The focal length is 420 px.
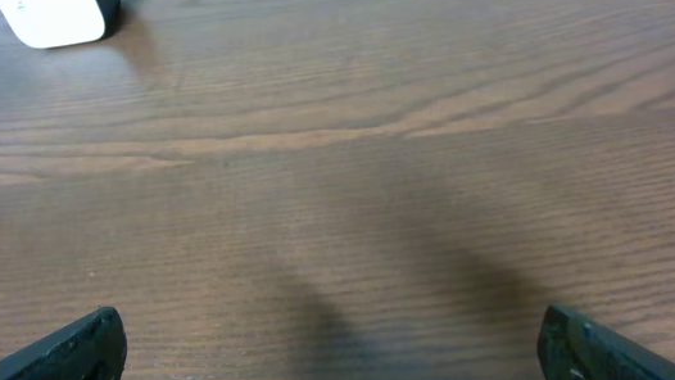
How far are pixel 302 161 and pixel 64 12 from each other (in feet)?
1.001

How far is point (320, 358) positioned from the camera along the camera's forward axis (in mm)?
184

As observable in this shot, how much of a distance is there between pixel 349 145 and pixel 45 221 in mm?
198

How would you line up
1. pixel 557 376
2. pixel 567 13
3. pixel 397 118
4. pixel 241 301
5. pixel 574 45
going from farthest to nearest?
1. pixel 567 13
2. pixel 574 45
3. pixel 397 118
4. pixel 241 301
5. pixel 557 376

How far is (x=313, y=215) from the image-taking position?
23.7 cm

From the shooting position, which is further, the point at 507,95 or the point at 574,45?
the point at 574,45

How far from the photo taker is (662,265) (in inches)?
7.77

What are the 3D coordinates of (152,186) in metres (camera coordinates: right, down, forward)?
(-0.120, -0.002, 0.265)

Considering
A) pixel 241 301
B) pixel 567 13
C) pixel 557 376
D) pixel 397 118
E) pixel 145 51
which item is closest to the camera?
pixel 557 376

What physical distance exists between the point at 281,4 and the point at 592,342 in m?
0.412

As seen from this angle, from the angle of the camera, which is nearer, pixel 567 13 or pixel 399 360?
pixel 399 360

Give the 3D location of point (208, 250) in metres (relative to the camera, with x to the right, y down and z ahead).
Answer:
(-0.071, 0.034, 0.228)

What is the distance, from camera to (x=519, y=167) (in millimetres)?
245

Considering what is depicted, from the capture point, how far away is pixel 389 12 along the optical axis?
0.382 meters

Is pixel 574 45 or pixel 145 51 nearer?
pixel 574 45

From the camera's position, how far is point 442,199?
23.5cm

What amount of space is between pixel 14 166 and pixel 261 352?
24.3 cm

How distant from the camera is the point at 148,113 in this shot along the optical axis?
1.039ft

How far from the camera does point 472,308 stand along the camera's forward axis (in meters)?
0.193

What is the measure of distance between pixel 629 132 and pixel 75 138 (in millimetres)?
378

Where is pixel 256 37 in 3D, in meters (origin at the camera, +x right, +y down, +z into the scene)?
(-0.074, -0.138, 0.376)

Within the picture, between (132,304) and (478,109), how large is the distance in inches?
9.44

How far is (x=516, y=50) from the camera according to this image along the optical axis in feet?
1.055
